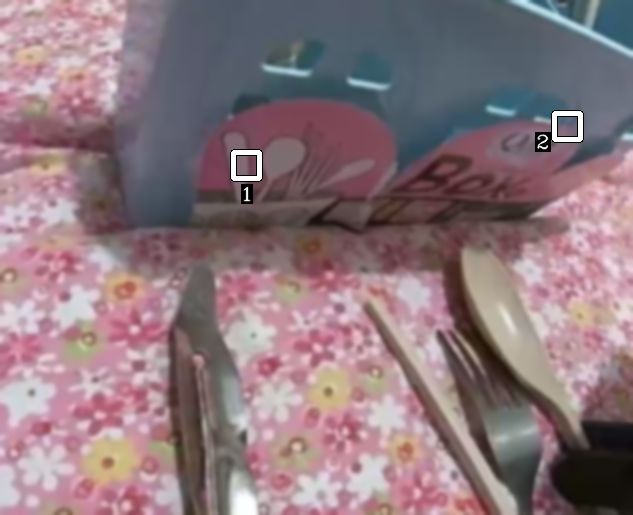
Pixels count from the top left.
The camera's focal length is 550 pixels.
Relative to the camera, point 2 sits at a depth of 15 cm.
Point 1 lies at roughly 14 cm from the camera.
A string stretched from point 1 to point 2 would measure 10 cm.
